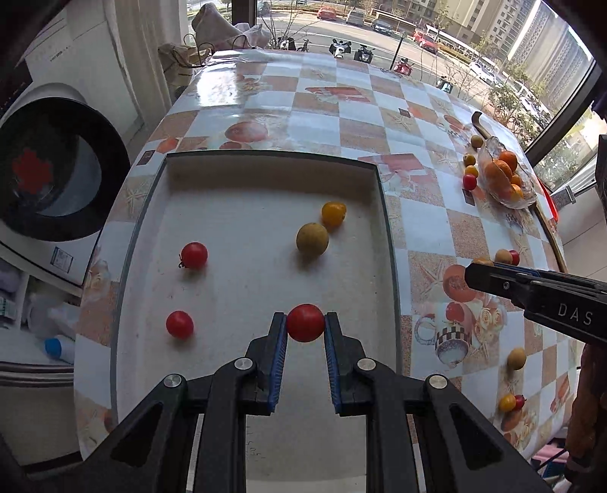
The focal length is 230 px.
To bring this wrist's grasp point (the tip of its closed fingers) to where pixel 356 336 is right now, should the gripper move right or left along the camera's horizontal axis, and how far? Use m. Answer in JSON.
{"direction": "right", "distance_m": 0.040}

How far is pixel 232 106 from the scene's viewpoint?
0.268m

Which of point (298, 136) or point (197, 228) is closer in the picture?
point (197, 228)

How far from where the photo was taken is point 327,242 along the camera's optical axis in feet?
0.615

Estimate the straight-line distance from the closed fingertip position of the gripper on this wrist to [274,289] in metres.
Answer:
0.058

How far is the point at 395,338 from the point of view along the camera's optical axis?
0.152m

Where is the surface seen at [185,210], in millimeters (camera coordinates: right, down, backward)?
(-116, -47, -200)

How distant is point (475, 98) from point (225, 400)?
3124mm

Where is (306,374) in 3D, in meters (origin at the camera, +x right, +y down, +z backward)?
(0.000, 0.087, -0.161)

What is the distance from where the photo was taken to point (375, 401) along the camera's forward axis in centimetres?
6.0

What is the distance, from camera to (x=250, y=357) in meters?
0.084

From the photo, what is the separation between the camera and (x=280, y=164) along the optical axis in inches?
8.17

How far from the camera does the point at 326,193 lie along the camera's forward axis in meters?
0.223

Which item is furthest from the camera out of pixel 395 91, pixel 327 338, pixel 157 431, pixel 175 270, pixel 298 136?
pixel 395 91

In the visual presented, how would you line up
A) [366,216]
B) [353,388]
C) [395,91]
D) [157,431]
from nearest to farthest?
1. [157,431]
2. [353,388]
3. [366,216]
4. [395,91]

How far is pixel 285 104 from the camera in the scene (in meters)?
0.278

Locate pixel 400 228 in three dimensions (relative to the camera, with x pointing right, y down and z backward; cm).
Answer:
(9.6, -3.1, -22.3)

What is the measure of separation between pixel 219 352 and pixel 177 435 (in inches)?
4.61

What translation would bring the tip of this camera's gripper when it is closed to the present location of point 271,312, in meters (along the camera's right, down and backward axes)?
(-0.026, 0.006, -0.045)

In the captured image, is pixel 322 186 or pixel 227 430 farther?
pixel 322 186

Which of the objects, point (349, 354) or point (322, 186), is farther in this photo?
point (322, 186)

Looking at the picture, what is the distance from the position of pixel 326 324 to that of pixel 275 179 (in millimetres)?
160

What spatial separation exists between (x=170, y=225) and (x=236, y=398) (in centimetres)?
18.5

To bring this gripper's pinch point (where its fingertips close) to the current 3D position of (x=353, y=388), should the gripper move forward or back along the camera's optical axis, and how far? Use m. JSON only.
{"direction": "back", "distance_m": 0.061}

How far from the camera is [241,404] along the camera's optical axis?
65 mm

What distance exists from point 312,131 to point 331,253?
0.544 feet

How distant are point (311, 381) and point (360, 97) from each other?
39.7 cm
